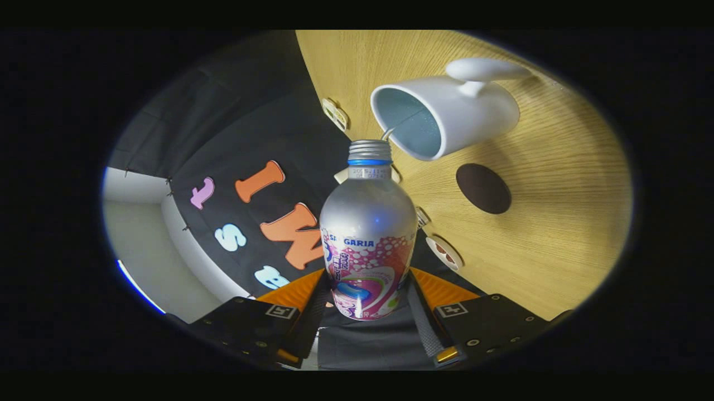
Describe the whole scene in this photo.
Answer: A gripper with black and orange jaws holds a silver bottle with a colorful pink label in the middle of a wide-angle view. A white mug with a pale blue inside and a dark round spot are seen against a light wood surface. To the left, colorful letter shapes lie on a black surface.
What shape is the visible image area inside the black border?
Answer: A rounded oval, like a fisheye view
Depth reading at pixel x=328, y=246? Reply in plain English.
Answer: From the viewpoint of this photo, pixel x=328, y=246 is 10.7 cm away.
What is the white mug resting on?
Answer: A light wooden surface
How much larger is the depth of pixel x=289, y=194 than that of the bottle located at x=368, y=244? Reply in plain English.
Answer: Seen from the camera, pixel x=289, y=194 lies further off than the bottle located at x=368, y=244 by about 59.1 cm.
